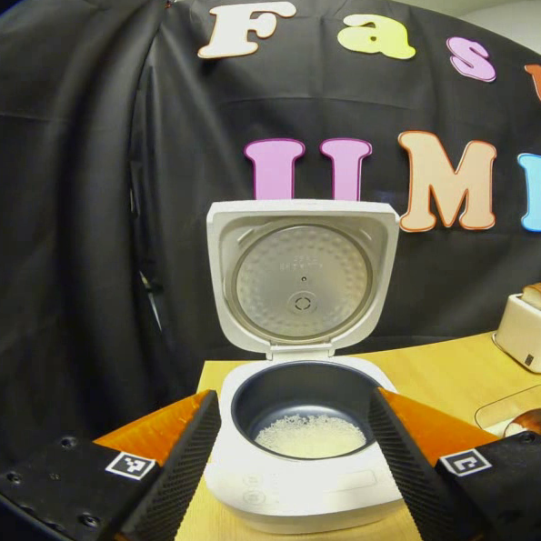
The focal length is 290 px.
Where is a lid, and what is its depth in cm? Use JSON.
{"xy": [299, 250], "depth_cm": 33.6}
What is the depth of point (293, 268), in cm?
34.8
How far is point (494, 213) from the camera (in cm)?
67.4
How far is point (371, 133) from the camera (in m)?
0.613
